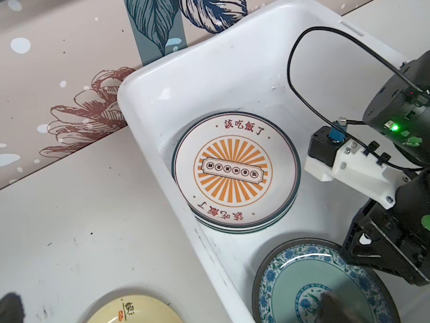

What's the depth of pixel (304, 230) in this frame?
Depth: 44.5cm.
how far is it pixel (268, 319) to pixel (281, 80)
About 34.8cm apart.
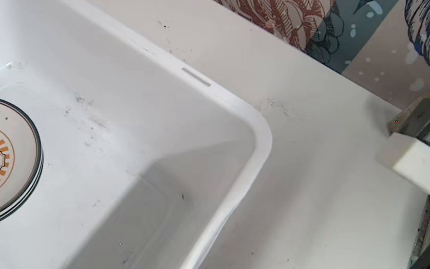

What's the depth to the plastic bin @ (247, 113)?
39.4cm.
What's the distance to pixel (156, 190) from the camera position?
I'd estimate 47.0cm.
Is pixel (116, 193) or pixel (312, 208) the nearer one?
Pixel (116, 193) sits closer.
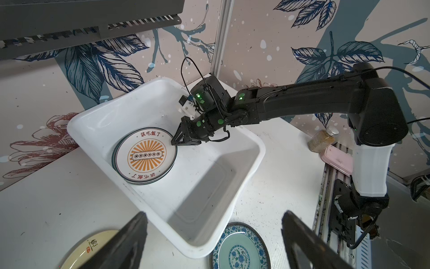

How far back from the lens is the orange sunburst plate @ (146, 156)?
47.4cm, roughly.
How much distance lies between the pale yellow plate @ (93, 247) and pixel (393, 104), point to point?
Roughly 62.0cm in a straight line.
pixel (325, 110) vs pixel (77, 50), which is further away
My answer is pixel (77, 50).
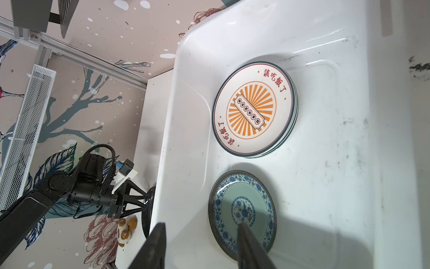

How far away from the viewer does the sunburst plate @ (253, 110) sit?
It's roughly 37.0cm from the lens.
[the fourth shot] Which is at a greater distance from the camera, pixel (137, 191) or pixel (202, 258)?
My answer is pixel (137, 191).
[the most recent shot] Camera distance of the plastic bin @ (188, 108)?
The depth is 38.3cm.
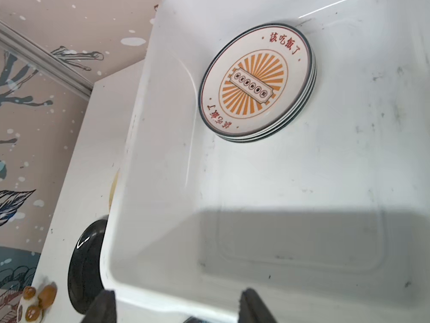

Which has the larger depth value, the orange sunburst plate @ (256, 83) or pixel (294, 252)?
Looks like the orange sunburst plate @ (256, 83).
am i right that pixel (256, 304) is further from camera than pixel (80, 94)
Nope.
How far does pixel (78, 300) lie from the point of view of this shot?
It's about 50.8cm away.
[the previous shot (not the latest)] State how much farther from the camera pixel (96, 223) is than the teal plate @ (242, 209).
It's 33.3cm deeper.
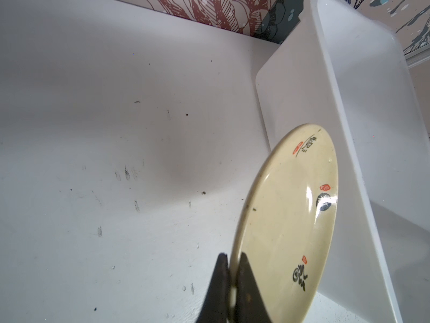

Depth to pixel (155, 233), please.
Somewhere near 22.5cm.
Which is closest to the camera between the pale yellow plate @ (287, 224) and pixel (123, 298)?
The pale yellow plate @ (287, 224) is closest.
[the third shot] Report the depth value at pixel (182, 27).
Roughly 59.0cm.
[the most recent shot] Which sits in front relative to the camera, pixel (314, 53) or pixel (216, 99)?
Pixel (314, 53) is nearer the lens.
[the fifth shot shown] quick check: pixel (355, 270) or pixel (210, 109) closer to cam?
The nearer one is pixel (355, 270).
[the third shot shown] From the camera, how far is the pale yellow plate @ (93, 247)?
The depth is 33.9cm.
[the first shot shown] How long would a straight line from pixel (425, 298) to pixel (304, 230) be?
approx 13.6cm
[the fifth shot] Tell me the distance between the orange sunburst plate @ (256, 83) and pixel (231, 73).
Close to 5.9cm.
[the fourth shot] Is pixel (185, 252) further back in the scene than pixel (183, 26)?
Nope.
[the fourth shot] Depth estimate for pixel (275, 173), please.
The camera is 34.4cm from pixel (275, 173).
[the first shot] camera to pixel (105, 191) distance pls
The camera is 48.2cm from pixel (105, 191).
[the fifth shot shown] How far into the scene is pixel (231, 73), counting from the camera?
Looks like 47.4cm.
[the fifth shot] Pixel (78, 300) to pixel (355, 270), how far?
Somewhere around 44.9cm.
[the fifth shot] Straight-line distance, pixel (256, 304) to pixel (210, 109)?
The distance is about 39.2cm.
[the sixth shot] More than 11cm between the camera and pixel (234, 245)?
Nope.
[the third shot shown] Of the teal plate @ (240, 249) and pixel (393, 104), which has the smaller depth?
Pixel (393, 104) is closest.
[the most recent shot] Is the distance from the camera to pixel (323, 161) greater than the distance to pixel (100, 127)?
Nope.
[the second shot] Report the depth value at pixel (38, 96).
Its depth is about 49.1cm.
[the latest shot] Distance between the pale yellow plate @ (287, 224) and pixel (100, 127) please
~22.0cm
